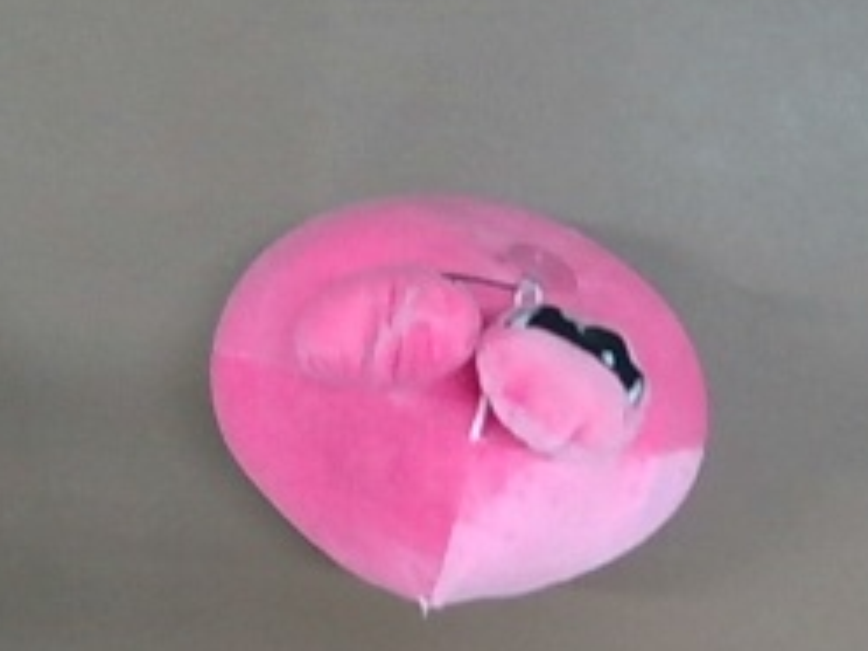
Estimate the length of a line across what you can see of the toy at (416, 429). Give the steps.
Actual size ≈ 15.4 cm
Endpoints: (302, 531), (610, 256)
Apparent size = √((610 − 302)² + (531 − 256)²) = 413 px
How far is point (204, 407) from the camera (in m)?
0.603
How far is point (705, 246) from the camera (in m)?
0.580
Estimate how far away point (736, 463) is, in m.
0.596
